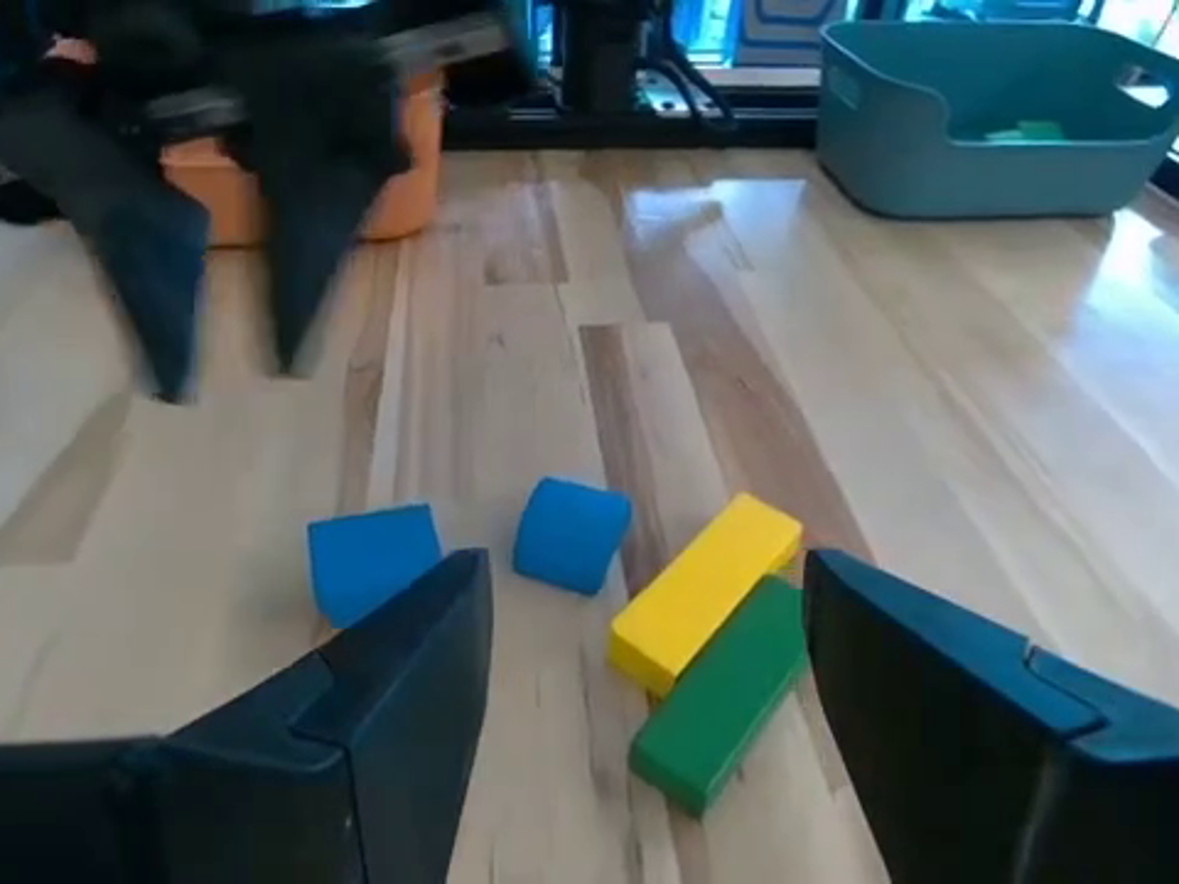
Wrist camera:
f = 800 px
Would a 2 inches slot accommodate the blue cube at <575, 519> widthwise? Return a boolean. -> true
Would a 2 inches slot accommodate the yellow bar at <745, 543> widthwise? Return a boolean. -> true
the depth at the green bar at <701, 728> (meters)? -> About 0.210 meters.
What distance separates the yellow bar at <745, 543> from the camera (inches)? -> That's 10.1 inches.
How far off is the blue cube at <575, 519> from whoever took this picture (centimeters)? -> Around 26.1 centimeters.
